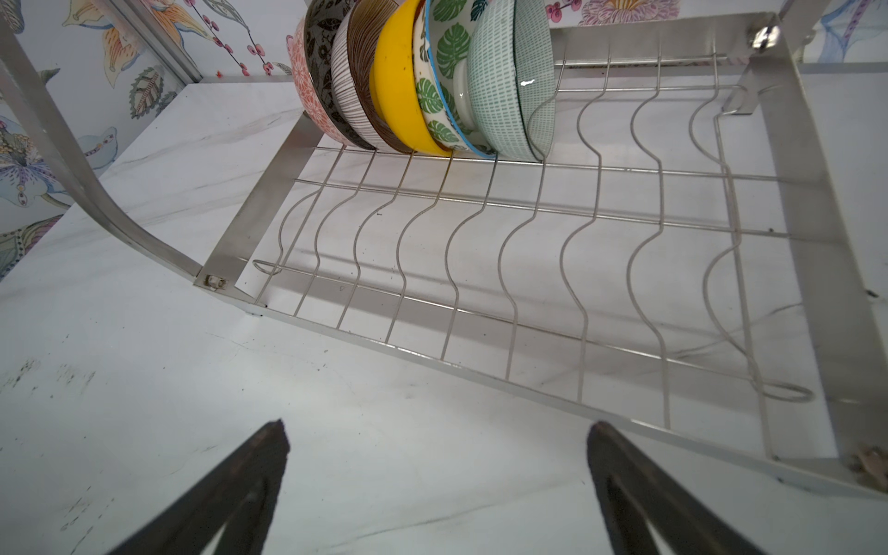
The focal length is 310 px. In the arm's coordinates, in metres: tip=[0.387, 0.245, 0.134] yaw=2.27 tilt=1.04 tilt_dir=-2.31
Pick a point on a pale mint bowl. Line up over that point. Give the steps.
Pale mint bowl: at (499, 92)
Spot straight below the gripper: (477, 461)
Offset right in the image ≈ 0.037 m
Offset up in the image ≈ 0.177 m
Image right, in the arm's axes = (cos(yaw), sin(yaw)) = (cos(2.27), sin(2.27)) = (-0.644, 0.765)
Image up, in the arm's axes = (-sin(yaw), cos(yaw)) = (-0.765, -0.644)
Move = offset right × image right + offset up × image up = 0.037 × (-0.644, 0.765) + 0.177 × (-0.765, -0.644) = (-0.159, -0.086) m
Target = tip + move = (0.387, 0.245) + (-0.159, -0.086) = (0.228, 0.159) m
Length of the move = √((-0.159)² + (-0.086)²) = 0.181 m
Lined up already (within 0.02 m)? 0.181 ≥ 0.02, so no
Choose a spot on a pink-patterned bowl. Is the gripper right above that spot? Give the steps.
Pink-patterned bowl: at (301, 87)
Spot straight below the gripper: (477, 461)
Offset right in the image ≈ -0.110 m
Offset up in the image ≈ 0.231 m
Image right, in the arm's axes = (cos(yaw), sin(yaw)) = (cos(2.27), sin(2.27)) = (-0.644, 0.765)
Image up, in the arm's axes = (-sin(yaw), cos(yaw)) = (-0.765, -0.644)
Move = offset right × image right + offset up × image up = -0.110 × (-0.644, 0.765) + 0.231 × (-0.765, -0.644) = (-0.106, -0.233) m
Target = tip + move = (0.387, 0.245) + (-0.106, -0.233) = (0.281, 0.012) m
Length of the move = √((-0.106)² + (-0.233)²) = 0.256 m
Lined up (within 0.02 m)? 0.256 ≥ 0.02, so no
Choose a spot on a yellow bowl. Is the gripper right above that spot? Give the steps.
Yellow bowl: at (399, 83)
Spot straight below the gripper: (477, 461)
Offset right in the image ≈ -0.028 m
Offset up in the image ≈ 0.206 m
Image right, in the arm's axes = (cos(yaw), sin(yaw)) = (cos(2.27), sin(2.27)) = (-0.644, 0.765)
Image up, in the arm's axes = (-sin(yaw), cos(yaw)) = (-0.765, -0.644)
Move = offset right × image right + offset up × image up = -0.028 × (-0.644, 0.765) + 0.206 × (-0.765, -0.644) = (-0.140, -0.154) m
Target = tip + move = (0.387, 0.245) + (-0.140, -0.154) = (0.247, 0.091) m
Length of the move = √((-0.140)² + (-0.154)²) = 0.208 m
Lined up (within 0.02 m)? 0.208 ≥ 0.02, so no
